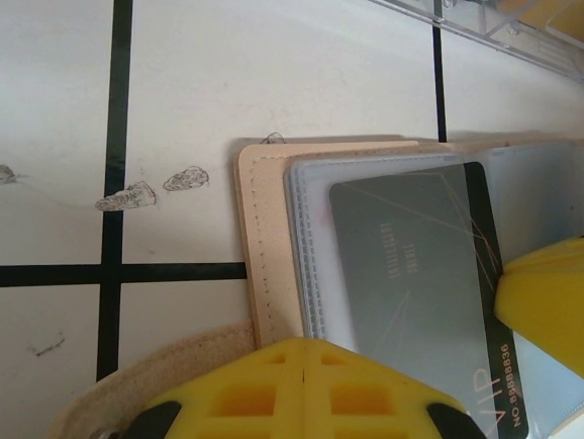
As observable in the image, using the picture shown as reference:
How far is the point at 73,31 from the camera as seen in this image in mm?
83

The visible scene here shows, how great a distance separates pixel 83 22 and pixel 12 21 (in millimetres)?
13

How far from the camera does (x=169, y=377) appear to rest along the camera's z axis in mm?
86

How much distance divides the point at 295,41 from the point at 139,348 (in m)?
0.086

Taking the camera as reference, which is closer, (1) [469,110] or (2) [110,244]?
(2) [110,244]

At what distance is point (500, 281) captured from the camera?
0.124 metres

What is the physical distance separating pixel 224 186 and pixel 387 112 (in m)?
0.058

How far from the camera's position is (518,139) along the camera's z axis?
0.152 meters

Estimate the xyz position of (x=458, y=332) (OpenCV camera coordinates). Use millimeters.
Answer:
(49, 33, 116)

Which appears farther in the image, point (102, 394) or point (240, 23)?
point (240, 23)

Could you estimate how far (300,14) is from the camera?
110mm

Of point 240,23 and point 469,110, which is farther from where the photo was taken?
point 469,110

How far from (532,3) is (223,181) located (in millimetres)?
144

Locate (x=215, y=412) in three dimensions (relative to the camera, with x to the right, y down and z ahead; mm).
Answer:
(-13, 32, 67)

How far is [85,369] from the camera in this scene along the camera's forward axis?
0.079 m

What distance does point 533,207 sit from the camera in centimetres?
14.1

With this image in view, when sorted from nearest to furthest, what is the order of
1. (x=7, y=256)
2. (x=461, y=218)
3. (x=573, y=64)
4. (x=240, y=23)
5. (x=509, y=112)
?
1. (x=7, y=256)
2. (x=240, y=23)
3. (x=461, y=218)
4. (x=509, y=112)
5. (x=573, y=64)

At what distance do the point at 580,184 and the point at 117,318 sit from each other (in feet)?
0.574

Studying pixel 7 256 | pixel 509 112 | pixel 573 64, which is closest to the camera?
pixel 7 256

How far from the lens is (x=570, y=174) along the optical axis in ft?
0.510

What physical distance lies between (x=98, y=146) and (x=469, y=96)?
12.2 centimetres

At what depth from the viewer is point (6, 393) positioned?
2.87 inches

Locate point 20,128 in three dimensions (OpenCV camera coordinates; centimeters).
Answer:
(-5.3, -1.8, 7.7)
